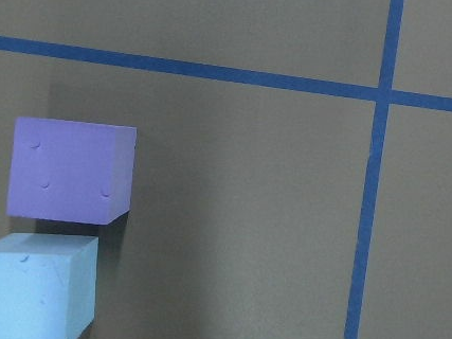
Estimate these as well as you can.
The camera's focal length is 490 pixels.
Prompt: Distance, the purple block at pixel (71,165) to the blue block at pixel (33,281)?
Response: approx. 7.3 centimeters

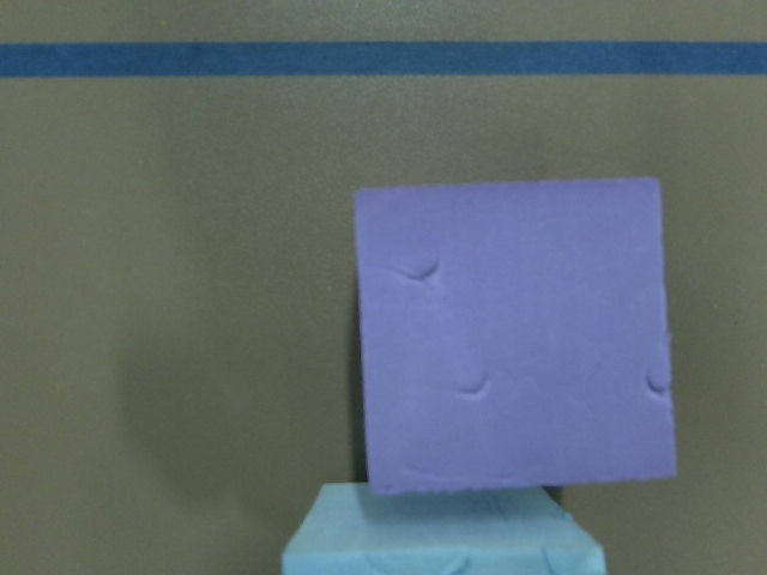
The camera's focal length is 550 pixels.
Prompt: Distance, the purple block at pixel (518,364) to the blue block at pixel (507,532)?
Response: approx. 3.4 centimeters

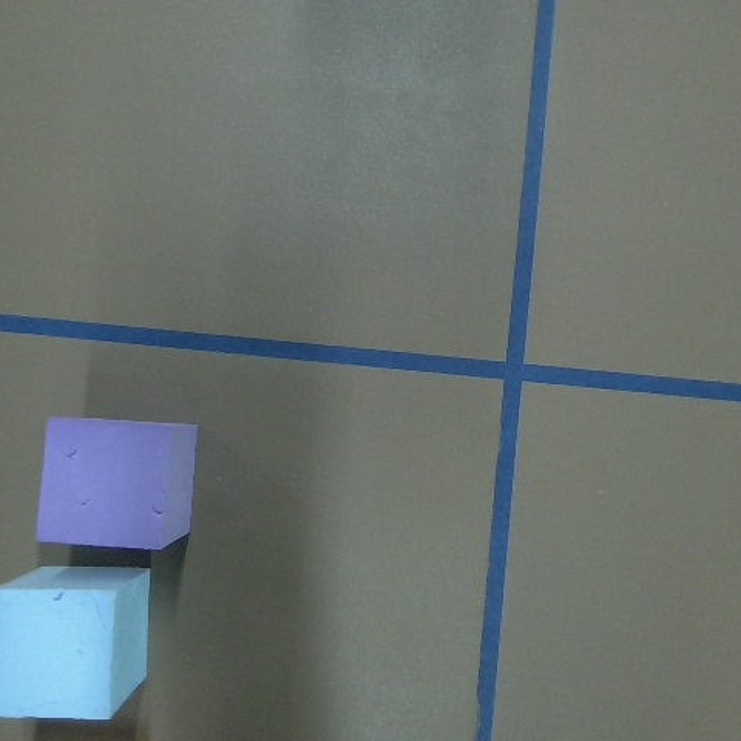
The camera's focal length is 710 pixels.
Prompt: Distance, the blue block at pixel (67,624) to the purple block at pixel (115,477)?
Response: approx. 7.2 centimeters

